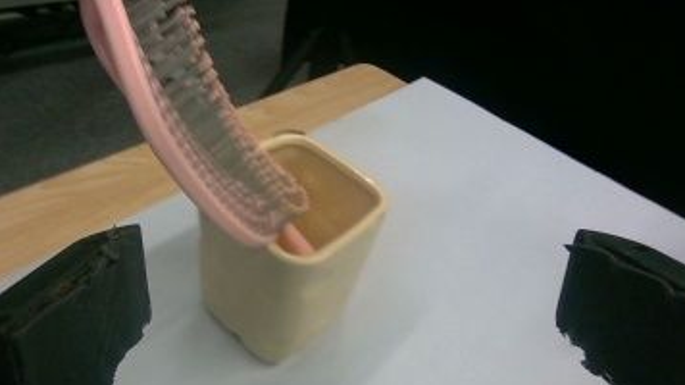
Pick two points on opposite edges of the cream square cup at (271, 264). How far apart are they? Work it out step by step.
True size ≈ 12.6 cm
Edge pixels: (222, 322), (353, 168)
Apparent size = √((353 − 222)² + (322 − 168)²) = 202 px
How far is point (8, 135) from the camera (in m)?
1.244
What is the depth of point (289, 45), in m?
1.486
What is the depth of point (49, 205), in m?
0.346
